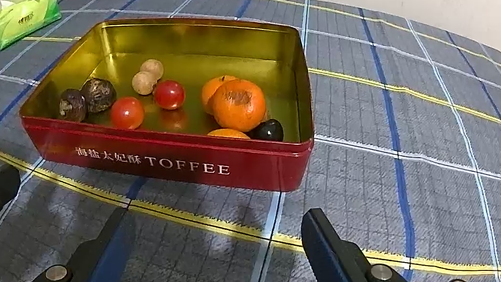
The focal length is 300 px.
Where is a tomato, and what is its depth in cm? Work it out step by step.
Position in the image: (126, 113)
Edge pixels: (110, 112), (144, 112)
Apparent span = 144 - 110 = 34 px
Actual span ≈ 3.0 cm
Depth = focal length · actual span / apparent span = 300 · 3.0 / 34 = 26.5 cm
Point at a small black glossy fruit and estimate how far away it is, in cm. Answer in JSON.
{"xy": [268, 131], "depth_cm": 23.0}
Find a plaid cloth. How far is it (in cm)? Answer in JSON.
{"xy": [440, 161], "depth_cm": 23.0}
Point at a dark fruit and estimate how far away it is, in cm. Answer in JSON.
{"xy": [99, 94], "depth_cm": 26.8}
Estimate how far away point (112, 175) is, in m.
0.23
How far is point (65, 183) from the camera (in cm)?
22.2
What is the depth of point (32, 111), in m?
0.23
